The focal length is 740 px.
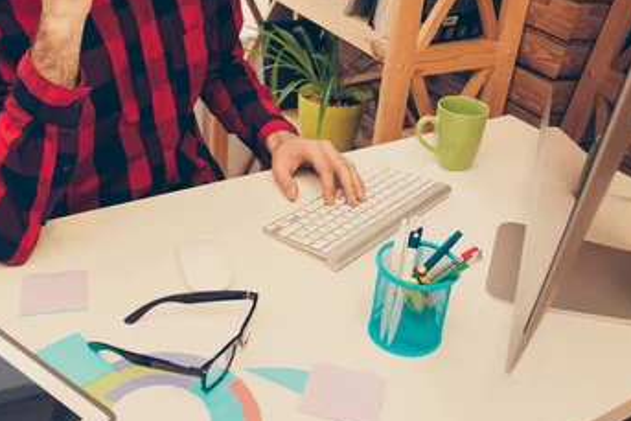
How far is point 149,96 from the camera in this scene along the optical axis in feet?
3.94

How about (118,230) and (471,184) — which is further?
(471,184)

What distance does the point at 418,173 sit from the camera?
125 cm

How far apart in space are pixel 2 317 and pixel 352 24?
1.00 meters

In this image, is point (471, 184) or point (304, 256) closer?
point (304, 256)

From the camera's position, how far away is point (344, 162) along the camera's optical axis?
1.17m

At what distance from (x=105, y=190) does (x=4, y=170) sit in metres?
0.31

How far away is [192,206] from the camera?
108 centimetres

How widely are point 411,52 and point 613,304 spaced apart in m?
0.65

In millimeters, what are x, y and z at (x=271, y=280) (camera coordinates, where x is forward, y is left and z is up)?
(947, 57, -89)

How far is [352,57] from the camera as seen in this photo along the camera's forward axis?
211 centimetres

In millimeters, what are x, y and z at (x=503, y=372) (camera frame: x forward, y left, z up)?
(845, -208, -180)

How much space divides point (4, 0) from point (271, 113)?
1.66 feet

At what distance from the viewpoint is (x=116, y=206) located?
106cm

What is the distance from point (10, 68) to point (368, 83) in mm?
1171

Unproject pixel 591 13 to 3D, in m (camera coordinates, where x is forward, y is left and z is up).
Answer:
(1.36, -0.49, 0.35)

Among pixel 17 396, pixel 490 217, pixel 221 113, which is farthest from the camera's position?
pixel 221 113

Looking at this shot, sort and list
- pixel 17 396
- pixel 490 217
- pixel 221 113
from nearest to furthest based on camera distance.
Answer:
pixel 17 396
pixel 490 217
pixel 221 113

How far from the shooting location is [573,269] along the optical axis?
3.39 ft

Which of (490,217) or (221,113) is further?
(221,113)

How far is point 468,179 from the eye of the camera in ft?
4.08

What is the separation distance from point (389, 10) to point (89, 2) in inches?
28.9

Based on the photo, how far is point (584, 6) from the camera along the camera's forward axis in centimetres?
135
